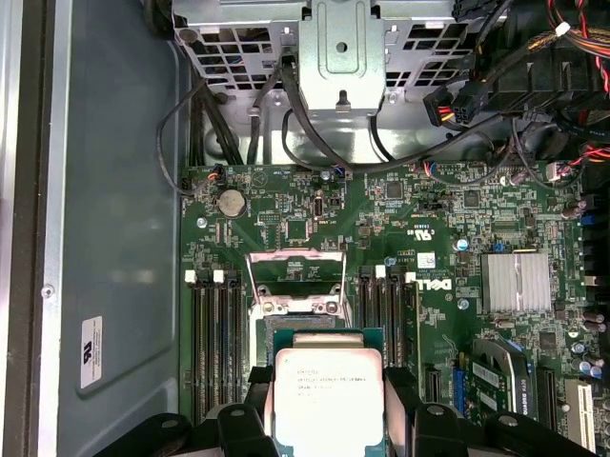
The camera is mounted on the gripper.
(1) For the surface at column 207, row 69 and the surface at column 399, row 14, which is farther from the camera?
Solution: the surface at column 207, row 69
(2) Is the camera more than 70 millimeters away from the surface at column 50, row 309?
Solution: yes
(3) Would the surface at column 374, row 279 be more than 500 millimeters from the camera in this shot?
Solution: no
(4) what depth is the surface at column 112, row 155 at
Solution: 195 millimeters
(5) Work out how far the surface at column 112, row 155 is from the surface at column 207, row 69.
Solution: 109 millimeters
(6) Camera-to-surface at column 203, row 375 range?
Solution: 277 millimeters
